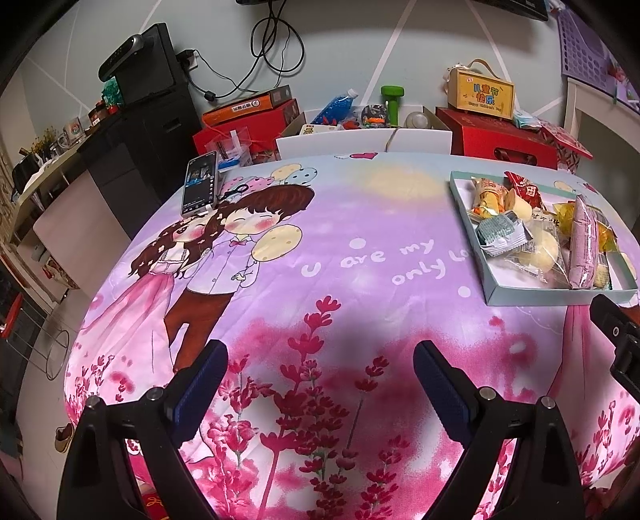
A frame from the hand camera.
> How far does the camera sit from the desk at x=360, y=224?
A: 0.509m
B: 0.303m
B
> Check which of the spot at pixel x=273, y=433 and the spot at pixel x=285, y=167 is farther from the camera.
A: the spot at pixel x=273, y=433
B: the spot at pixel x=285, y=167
B
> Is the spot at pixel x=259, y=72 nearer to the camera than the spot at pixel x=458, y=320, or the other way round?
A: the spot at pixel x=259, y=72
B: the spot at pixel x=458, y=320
B
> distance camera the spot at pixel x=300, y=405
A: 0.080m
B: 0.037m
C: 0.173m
C
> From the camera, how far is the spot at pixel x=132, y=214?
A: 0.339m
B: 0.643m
B
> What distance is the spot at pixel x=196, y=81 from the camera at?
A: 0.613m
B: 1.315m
A
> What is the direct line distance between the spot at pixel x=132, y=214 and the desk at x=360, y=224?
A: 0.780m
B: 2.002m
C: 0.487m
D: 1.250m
A
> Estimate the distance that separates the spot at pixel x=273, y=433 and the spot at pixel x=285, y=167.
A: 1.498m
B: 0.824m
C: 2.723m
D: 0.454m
D
